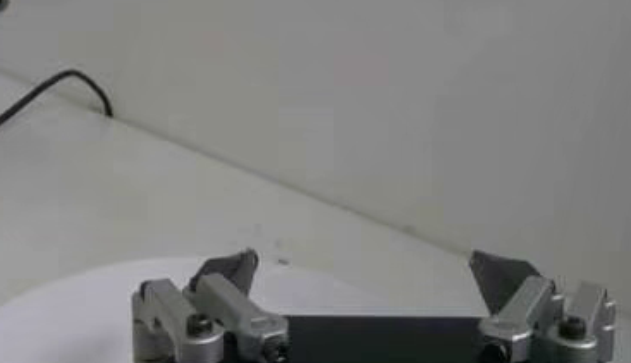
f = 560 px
[request] For the spot at (109, 286) and the spot at (205, 246), whose distance to the camera is larger?
[A] the spot at (109, 286) [B] the spot at (205, 246)
[reply] B
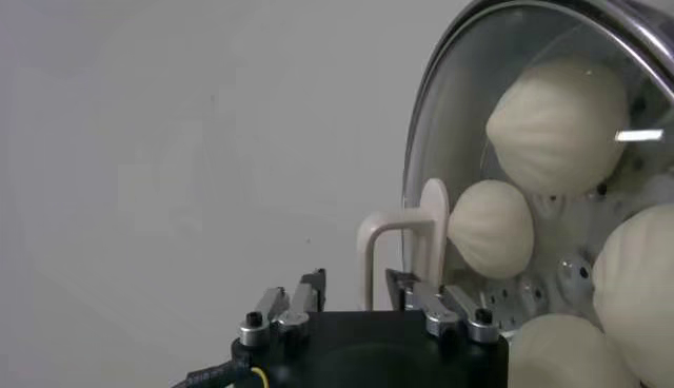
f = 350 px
[request] For the spot at (363, 97) and the spot at (597, 153), whose distance to the camera is larger?
[A] the spot at (597, 153) [B] the spot at (363, 97)
[reply] B
